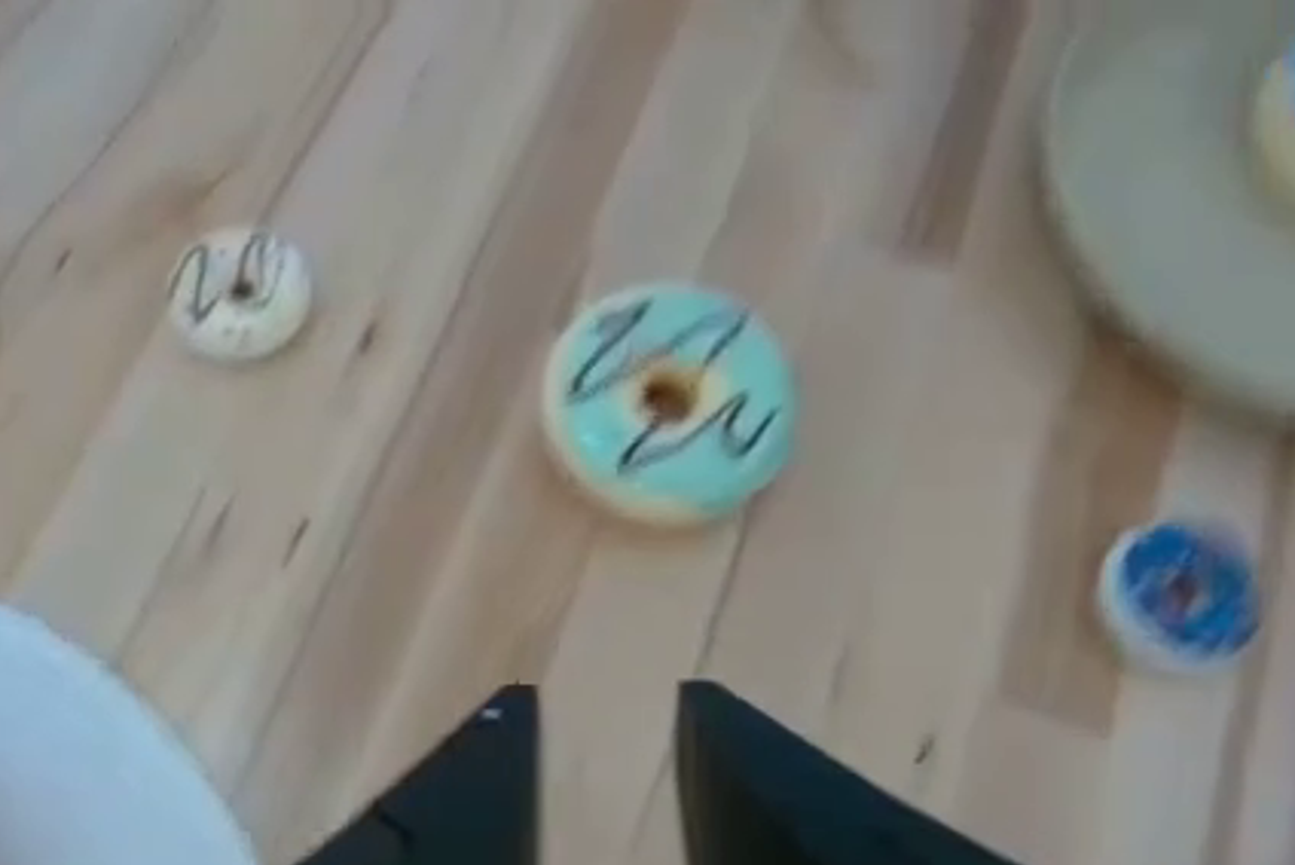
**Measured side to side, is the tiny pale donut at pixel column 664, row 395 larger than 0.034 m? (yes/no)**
Yes.

